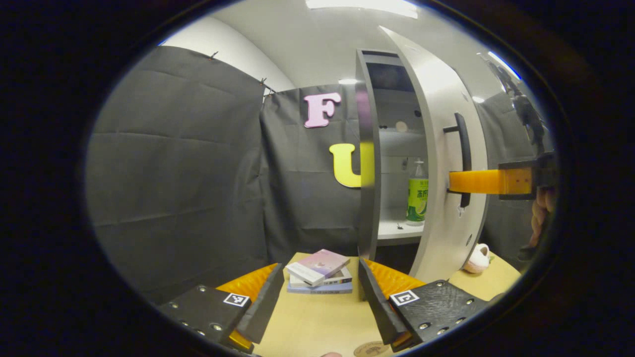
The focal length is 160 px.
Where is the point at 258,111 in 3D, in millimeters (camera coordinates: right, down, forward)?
(-397, -531, 919)

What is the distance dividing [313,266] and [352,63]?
2387 mm

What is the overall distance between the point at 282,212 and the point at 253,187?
0.243 meters

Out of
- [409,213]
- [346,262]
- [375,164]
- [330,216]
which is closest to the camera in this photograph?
[375,164]

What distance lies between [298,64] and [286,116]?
1.424 m

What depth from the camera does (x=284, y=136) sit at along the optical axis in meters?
0.926

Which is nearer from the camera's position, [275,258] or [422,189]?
[422,189]

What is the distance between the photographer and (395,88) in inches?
19.36

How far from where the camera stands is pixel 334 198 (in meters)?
0.851

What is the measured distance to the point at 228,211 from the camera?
687 mm

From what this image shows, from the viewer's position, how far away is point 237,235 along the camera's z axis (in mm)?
707

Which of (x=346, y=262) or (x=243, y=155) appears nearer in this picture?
(x=346, y=262)

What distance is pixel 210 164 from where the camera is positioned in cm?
60.7

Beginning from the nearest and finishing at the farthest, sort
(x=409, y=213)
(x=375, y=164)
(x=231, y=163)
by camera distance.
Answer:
(x=375, y=164), (x=409, y=213), (x=231, y=163)

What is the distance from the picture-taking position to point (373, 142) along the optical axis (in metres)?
0.311

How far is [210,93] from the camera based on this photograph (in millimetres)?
546

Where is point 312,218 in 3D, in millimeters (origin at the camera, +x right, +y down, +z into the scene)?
(-25, 246, 863)

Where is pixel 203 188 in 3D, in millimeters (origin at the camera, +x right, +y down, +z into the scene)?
(-507, 43, 567)

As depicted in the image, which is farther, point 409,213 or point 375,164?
point 409,213

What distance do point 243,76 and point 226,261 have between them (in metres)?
1.273

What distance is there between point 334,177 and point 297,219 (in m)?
0.345

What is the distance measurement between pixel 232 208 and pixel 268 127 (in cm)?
60.1

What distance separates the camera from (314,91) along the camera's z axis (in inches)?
36.91
